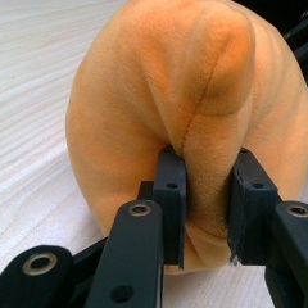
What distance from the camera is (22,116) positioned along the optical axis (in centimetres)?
22.0

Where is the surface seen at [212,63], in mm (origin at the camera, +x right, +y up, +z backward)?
(15, 24, -72)

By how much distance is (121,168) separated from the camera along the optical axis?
0.336 feet

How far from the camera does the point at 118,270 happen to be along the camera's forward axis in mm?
52

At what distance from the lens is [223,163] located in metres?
0.084

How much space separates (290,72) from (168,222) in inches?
2.89

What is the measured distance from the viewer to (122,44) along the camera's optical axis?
8.6 cm

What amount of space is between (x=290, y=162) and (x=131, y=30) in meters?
0.080

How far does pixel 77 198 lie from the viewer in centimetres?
17.4

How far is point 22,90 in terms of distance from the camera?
0.242 meters

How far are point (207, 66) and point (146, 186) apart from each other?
1.66 inches

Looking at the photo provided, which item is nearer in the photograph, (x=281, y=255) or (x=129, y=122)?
(x=281, y=255)

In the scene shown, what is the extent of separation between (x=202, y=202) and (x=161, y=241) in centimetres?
3.3

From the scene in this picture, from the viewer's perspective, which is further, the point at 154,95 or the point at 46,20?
the point at 46,20

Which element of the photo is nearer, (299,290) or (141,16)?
(299,290)

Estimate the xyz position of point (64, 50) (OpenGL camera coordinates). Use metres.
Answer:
(-0.092, 0.108, -0.299)

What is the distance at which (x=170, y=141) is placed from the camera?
95 millimetres
